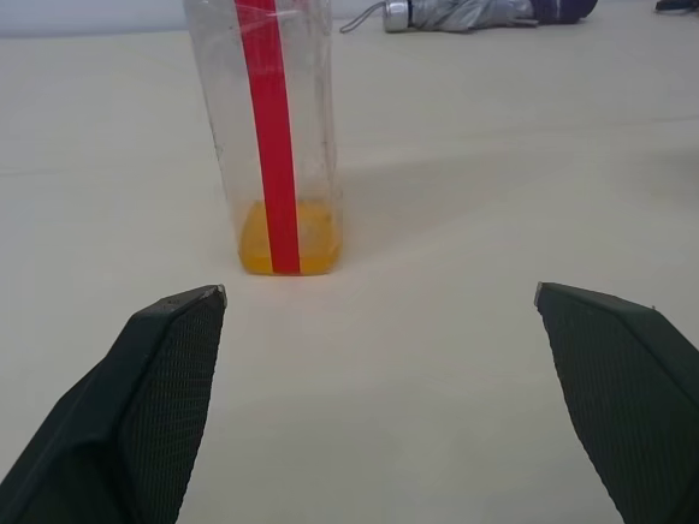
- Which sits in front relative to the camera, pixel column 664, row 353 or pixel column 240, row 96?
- pixel column 664, row 353
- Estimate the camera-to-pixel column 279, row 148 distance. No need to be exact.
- approximately 7 inches
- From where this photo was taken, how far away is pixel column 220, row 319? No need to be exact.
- approximately 4 inches
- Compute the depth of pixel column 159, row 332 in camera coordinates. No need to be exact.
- approximately 3 inches
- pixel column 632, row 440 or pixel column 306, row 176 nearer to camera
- pixel column 632, row 440
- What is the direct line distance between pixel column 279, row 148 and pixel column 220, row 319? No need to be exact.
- approximately 4 inches
